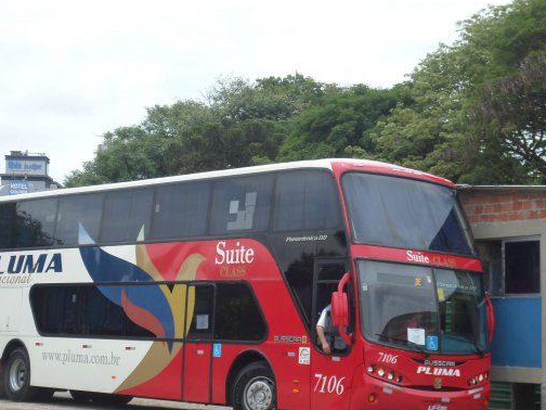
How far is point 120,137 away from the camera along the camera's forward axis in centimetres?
7377

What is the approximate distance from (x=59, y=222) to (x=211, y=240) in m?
4.69

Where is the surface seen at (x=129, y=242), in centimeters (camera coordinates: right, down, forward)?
(-253, 66, 1985)

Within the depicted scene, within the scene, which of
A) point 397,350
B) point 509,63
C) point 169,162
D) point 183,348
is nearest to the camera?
point 397,350

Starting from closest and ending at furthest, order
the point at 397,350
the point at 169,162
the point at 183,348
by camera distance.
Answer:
1. the point at 397,350
2. the point at 183,348
3. the point at 169,162

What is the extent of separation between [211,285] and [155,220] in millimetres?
2031

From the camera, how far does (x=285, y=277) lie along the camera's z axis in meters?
16.8

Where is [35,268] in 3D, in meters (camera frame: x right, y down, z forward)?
(-4.66, 1.24, 22.01)

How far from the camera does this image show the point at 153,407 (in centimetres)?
2186

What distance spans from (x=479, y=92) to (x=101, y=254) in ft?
60.1

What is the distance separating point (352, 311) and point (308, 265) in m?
1.17

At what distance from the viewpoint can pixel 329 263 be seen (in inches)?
636

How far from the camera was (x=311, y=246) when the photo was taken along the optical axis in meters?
16.5

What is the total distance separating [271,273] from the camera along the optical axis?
670 inches

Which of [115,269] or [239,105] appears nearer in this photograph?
[115,269]

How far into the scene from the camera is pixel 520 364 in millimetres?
17840

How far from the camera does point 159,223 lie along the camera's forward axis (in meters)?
19.4

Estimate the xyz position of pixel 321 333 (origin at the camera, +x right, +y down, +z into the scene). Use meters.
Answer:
(0.68, 1.81, 15.95)

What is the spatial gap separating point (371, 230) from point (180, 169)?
4595cm

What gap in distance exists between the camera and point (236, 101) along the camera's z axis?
228ft

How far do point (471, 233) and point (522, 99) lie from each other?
17.6 m
